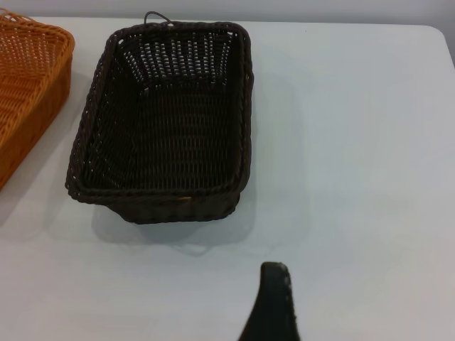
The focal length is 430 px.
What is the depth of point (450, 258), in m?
0.49
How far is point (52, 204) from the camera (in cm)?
54.3
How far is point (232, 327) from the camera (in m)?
0.46
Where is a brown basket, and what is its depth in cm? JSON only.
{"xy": [28, 85], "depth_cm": 67.0}
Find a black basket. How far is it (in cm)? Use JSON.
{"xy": [170, 121], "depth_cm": 61.2}
